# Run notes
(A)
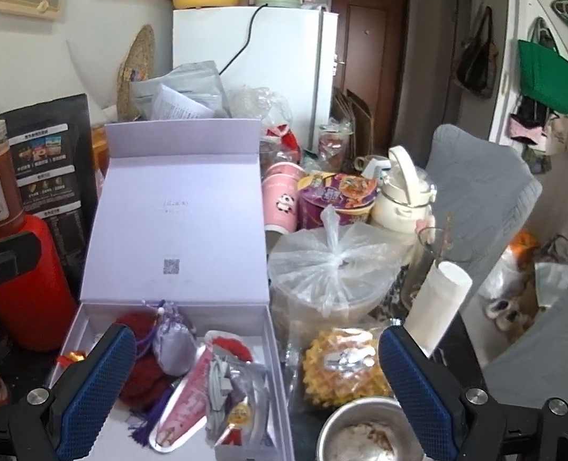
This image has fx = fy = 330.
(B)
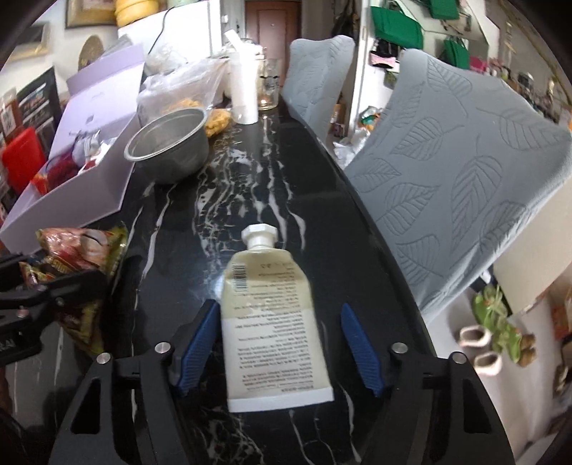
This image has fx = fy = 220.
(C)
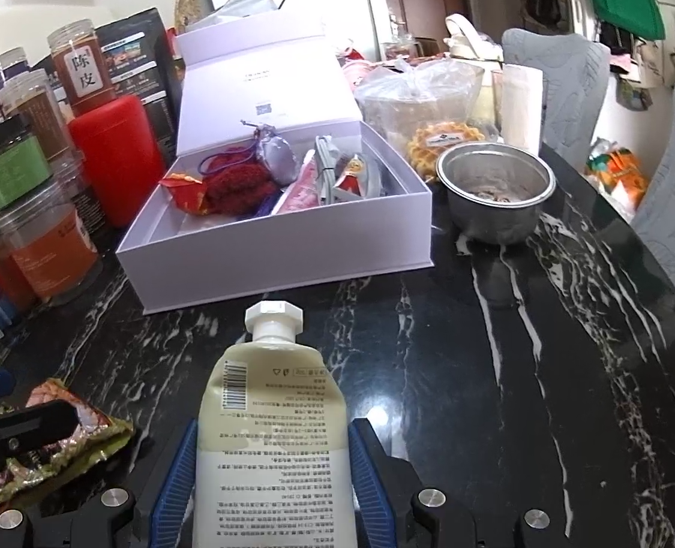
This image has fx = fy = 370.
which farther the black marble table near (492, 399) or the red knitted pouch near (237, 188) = The red knitted pouch
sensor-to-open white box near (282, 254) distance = 245 mm
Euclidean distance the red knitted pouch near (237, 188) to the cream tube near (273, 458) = 275 mm
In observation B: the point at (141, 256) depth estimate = 150 mm
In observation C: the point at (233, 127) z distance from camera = 408 mm
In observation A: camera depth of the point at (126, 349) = 100 mm
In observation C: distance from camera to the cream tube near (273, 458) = 97 mm
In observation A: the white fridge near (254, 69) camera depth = 892 mm
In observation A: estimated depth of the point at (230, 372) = 283 mm
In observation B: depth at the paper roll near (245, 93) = 281 mm
